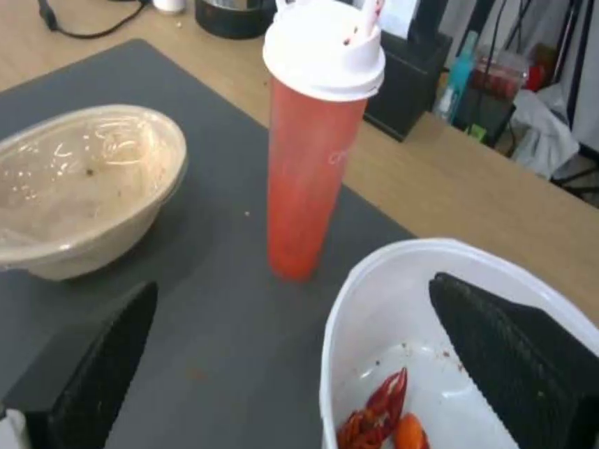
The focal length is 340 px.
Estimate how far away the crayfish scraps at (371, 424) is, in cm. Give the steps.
Real span ≈ 3.5 cm
Edge pixels: (351, 414), (391, 435)
Span in the image = √((391 − 351)² + (435 − 414)²) = 45 px
Distance = focal length × real span / span in the image = 340 × 3.5 / 45 = 26.4 cm
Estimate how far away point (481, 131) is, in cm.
92.4
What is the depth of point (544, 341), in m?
0.080
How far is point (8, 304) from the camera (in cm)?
31.2
